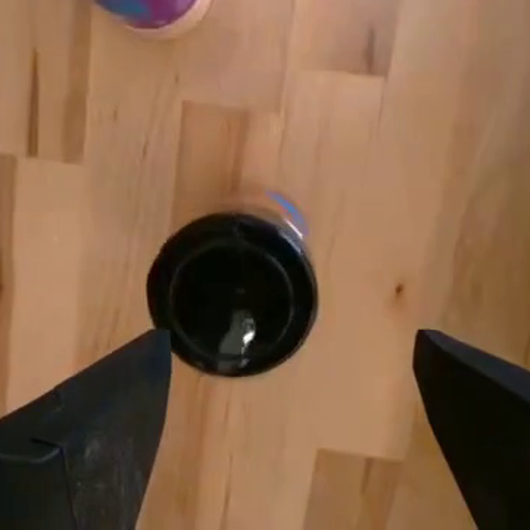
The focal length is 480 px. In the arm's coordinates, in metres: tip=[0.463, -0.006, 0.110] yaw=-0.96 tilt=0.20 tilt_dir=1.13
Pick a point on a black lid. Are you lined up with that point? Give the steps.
Black lid: at (233, 280)
Where the gripper would land: (296, 331)
Gap right in the picture: about -0.015 m
Gap up in the picture: about 0.013 m
Picture right, in the arm's axes = (cos(yaw), sin(yaw)) = (cos(-0.96), sin(-0.96)) = (0.574, -0.819)
Picture up, in the arm's axes = (-sin(yaw), cos(yaw)) = (0.819, 0.574)
Move = gap right * picture right + gap up * picture up = -0.015 * (0.574, -0.819) + 0.013 * (0.819, 0.574) = (0.002, 0.020) m
Target = tip + move = (0.463, -0.006) + (0.002, 0.020) = (0.465, 0.014) m
Length of the move = sqrt(0.002^2 + 0.020^2) = 0.02010 m
Lined up (within 0.02 m)? 0.02010 >= 0.02, so no
